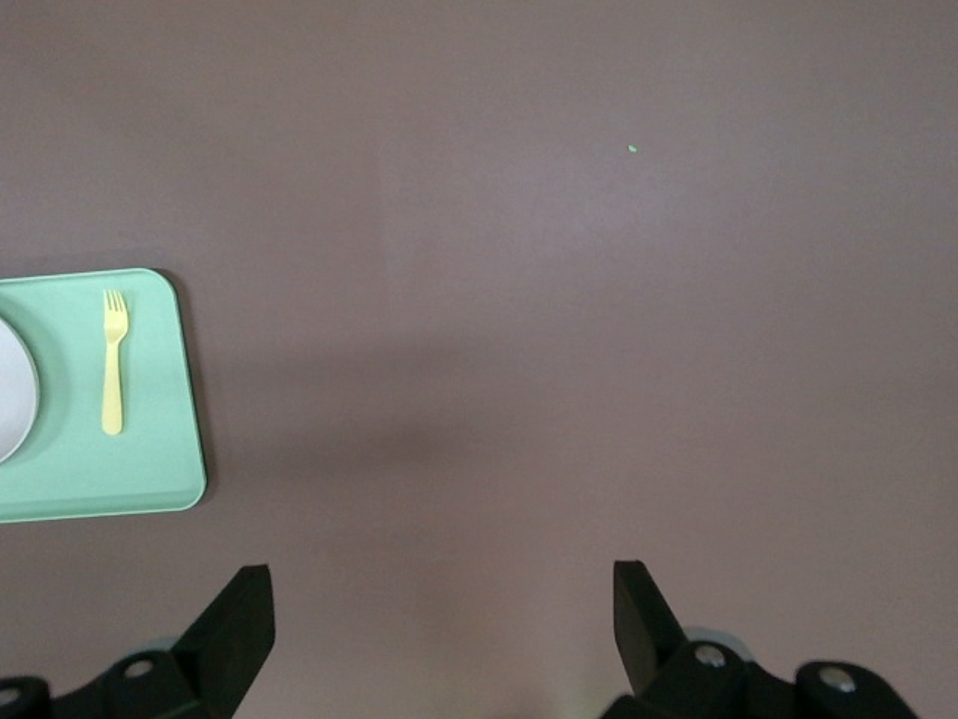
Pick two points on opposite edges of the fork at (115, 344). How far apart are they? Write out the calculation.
Real size ≈ 15.7 cm
Edge pixels: (114, 435), (116, 291)
Size in pixels = √((116 − 114)² + (435 − 291)²) = 144 px
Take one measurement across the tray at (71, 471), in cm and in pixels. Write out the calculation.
Real size ≈ 26.9 cm
Edge pixels: (87, 273), (103, 514)
Size in pixels = √((103 − 87)² + (514 − 273)²) = 242 px
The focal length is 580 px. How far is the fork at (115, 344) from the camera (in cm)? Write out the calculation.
Depth = focal length × real size ÷ size in pixels = 580 × 15.7 ÷ 144 = 63.2 cm
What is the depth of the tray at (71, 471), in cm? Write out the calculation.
Depth = focal length × real size ÷ size in pixels = 580 × 26.9 ÷ 242 = 64.5 cm
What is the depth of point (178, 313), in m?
0.607
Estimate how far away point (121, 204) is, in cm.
58.9
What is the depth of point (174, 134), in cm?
57.5
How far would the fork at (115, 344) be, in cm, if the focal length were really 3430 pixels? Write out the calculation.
Depth = focal length × real size ÷ size in pixels = 3430 × 15.7 ÷ 144 = 374.0 cm
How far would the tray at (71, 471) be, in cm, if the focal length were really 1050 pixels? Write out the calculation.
Depth = focal length × real size ÷ size in pixels = 1050 × 26.9 ÷ 242 = 116.7 cm
